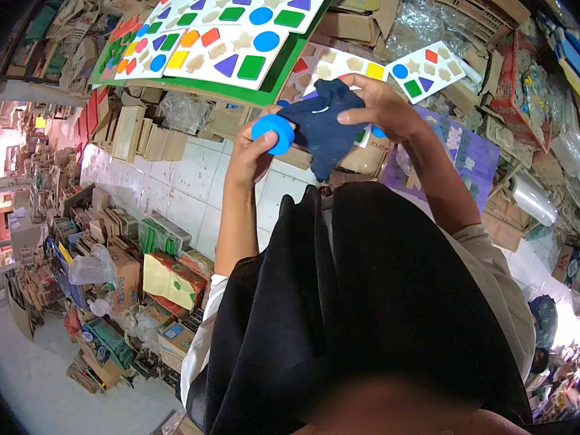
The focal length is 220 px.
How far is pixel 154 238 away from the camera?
1.536 m

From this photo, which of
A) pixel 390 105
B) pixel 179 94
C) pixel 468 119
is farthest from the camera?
pixel 179 94

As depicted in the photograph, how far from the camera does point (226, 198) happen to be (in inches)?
13.29

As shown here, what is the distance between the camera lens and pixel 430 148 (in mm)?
251

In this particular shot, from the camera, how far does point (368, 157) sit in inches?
26.26

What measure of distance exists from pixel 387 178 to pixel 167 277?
158.3 centimetres

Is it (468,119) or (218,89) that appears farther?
(468,119)

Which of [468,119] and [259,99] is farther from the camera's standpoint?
[468,119]

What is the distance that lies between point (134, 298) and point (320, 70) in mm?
1943

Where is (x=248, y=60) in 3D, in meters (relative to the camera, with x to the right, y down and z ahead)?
(-0.089, -0.324, 0.372)

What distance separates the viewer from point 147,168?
1.805 metres

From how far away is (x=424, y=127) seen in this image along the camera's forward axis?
0.790 feet

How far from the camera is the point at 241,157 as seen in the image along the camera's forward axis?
11.18 inches

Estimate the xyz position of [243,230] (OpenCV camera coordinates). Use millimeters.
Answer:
(-76, 22, 360)

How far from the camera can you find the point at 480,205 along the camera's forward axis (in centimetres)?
83.5

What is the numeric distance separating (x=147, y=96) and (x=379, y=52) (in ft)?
4.318

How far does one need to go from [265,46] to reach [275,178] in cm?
113.9

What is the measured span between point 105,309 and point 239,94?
1.619 metres

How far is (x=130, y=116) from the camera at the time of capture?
114.6 cm

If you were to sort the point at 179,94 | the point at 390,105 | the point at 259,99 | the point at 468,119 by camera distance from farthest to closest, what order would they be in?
the point at 179,94
the point at 468,119
the point at 259,99
the point at 390,105

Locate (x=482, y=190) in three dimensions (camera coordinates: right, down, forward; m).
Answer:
(0.974, -0.141, 0.810)

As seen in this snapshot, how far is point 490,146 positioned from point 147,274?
2.333m
